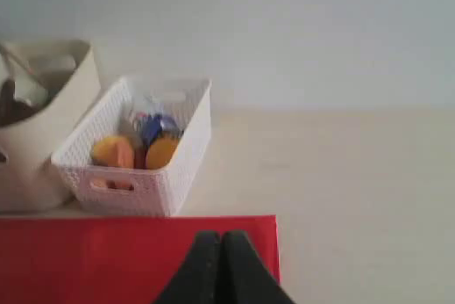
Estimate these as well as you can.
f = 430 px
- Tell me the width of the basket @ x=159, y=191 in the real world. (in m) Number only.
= 0.187
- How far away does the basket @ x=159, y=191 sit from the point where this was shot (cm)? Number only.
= 48.4
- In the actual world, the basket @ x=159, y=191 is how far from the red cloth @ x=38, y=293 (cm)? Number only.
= 15.8
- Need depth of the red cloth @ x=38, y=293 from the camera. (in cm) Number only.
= 44.5
